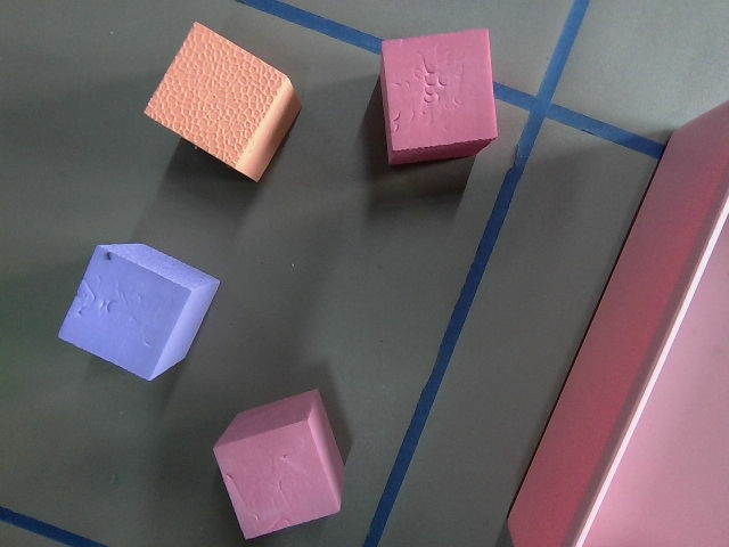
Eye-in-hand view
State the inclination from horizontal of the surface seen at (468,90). 1°
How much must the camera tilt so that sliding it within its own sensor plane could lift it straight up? 86°
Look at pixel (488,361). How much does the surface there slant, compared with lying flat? 0°
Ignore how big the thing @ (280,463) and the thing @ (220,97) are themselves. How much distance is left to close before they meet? 14.3 centimetres
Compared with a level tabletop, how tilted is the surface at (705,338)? 1°
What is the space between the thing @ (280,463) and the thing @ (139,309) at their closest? 5.1 centimetres
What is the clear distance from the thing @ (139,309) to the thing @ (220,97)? 6.8 centimetres
